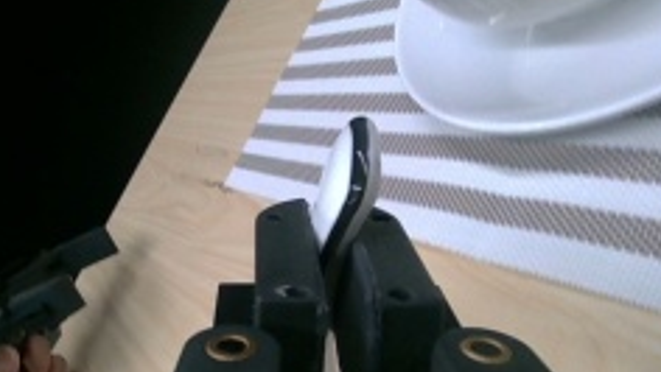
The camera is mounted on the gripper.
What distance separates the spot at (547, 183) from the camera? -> 0.221 meters.
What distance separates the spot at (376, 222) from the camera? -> 0.101 meters.
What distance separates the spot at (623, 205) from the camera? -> 0.197 meters.
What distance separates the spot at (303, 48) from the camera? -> 0.419 meters.
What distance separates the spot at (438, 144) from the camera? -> 0.273 meters.
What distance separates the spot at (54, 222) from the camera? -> 1.091 meters.
